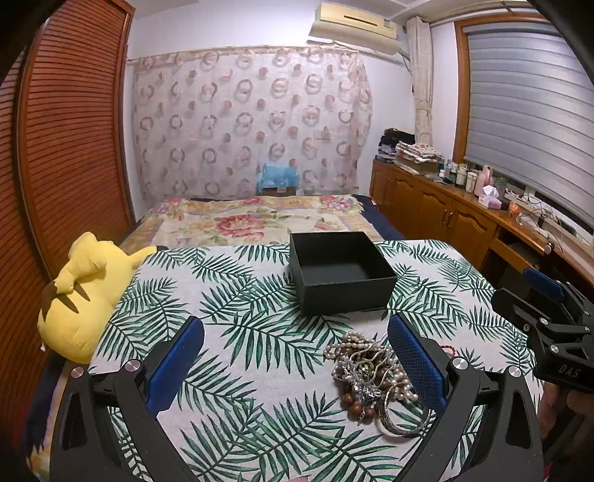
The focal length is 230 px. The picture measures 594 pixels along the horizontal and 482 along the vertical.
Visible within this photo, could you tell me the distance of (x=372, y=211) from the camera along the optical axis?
1.429m

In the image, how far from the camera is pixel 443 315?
0.952 feet

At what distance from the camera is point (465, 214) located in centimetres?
113.5

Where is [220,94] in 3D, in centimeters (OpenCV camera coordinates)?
(-67.4, -139.5, 158.2)

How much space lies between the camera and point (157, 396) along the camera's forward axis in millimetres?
57

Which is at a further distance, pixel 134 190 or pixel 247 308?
pixel 134 190

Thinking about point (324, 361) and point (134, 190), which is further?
point (134, 190)

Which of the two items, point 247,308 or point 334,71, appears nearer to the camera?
point 247,308

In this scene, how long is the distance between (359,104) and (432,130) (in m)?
0.761

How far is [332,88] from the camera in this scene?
171.2cm

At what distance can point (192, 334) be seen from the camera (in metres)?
0.093

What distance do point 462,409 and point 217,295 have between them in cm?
32.1

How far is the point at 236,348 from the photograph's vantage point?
24.3 centimetres

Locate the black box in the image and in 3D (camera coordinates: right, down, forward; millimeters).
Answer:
[340,270], at (73, 30, 380)

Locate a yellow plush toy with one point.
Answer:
(81, 296)

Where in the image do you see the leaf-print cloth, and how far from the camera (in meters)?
(237, 296), 0.317 meters

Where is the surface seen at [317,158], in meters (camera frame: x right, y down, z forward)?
(0.196, -0.899, 2.059)

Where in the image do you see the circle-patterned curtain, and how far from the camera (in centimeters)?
(244,122), 177.8 centimeters

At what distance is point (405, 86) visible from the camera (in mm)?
1727

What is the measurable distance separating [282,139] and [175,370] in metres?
2.161

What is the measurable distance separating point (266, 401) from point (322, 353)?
0.086 meters

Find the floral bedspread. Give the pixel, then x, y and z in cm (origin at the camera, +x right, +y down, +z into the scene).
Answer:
[252, 219], at (-24.4, -18.4, 123.9)
